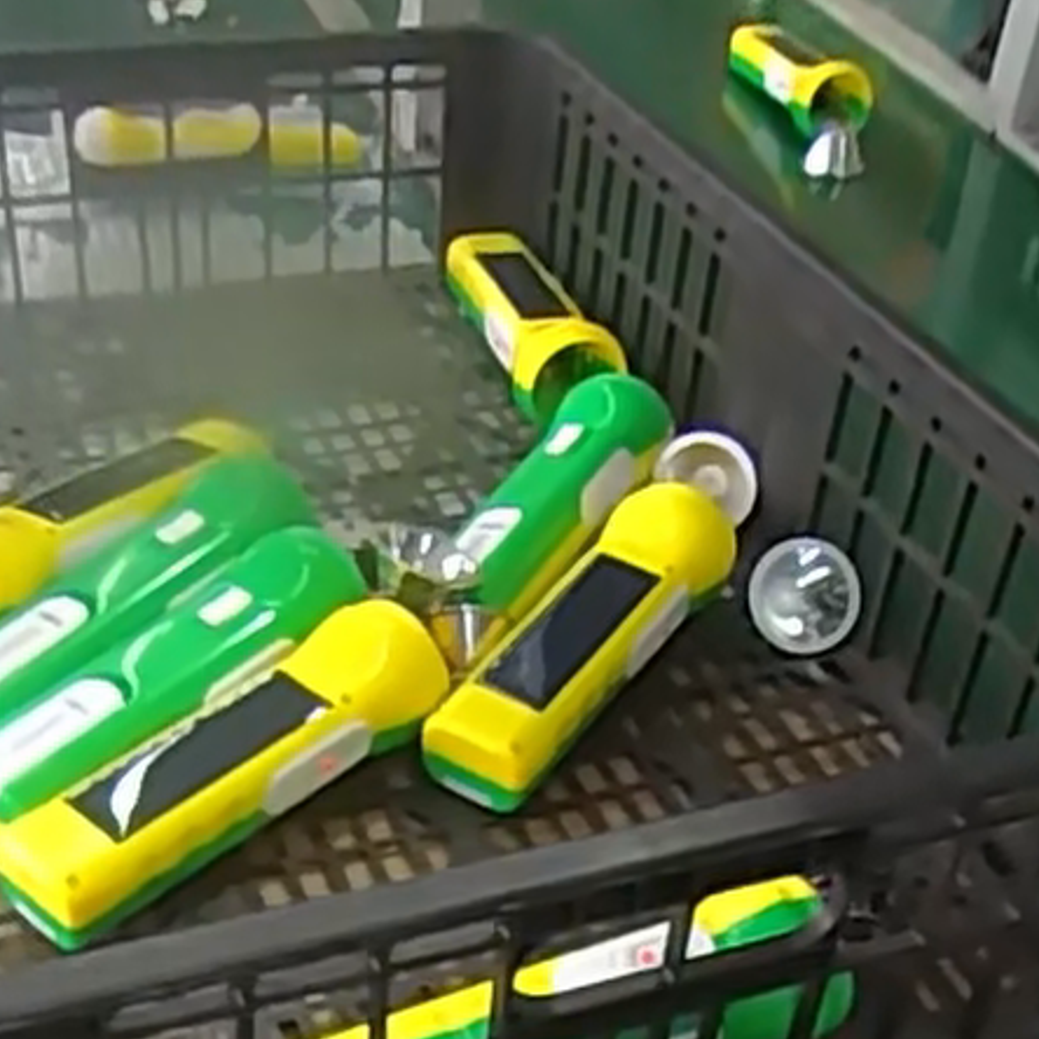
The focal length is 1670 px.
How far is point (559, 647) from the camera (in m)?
0.60
